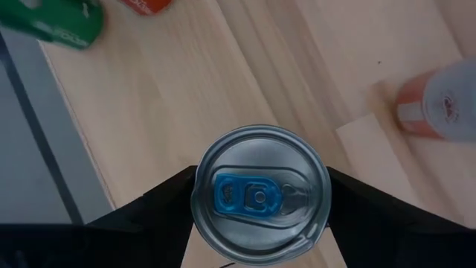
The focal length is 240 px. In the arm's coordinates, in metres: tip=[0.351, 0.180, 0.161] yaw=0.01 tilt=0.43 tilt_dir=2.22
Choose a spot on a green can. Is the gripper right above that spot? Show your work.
Green can: pixel (56, 23)
Spot straight below the gripper: (261, 178)
Offset right in the image ≈ -0.185 m
Offset up in the image ≈ 0.115 m
Image right, in the arm's axes = (cos(yaw), sin(yaw)) = (cos(0.01), sin(0.01)) = (1.000, 0.010)
Image up, in the arm's axes = (-sin(yaw), cos(yaw)) = (-0.010, 1.000)
Move = offset right × image right + offset up × image up = -0.185 × (1.000, 0.010) + 0.115 × (-0.010, 1.000) = (-0.186, 0.113) m
Target = tip + move = (0.351, 0.180) + (-0.186, 0.113) = (0.165, 0.293) m
Length of the move = √((-0.186)² + 0.113²) = 0.218 m
Lined up (within 0.02 m)? 0.218 ≥ 0.02, so no
